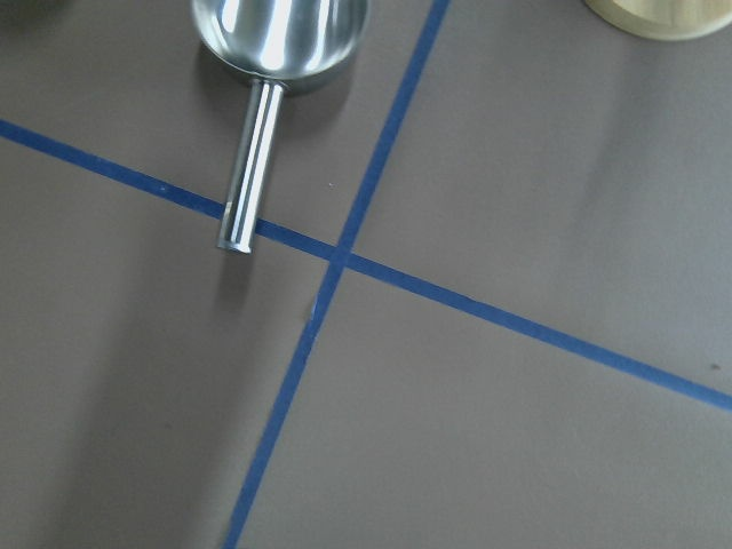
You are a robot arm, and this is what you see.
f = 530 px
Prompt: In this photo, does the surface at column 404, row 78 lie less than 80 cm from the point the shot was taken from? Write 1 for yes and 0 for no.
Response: 1

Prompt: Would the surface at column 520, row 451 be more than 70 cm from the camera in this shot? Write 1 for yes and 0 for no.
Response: 0

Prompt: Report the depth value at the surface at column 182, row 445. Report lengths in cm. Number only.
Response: 33.2

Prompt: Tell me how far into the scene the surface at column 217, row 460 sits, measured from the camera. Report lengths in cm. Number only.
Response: 33.4

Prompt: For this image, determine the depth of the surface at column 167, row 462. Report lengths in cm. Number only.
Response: 33.2

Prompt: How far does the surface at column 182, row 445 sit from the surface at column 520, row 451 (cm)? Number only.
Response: 21.6

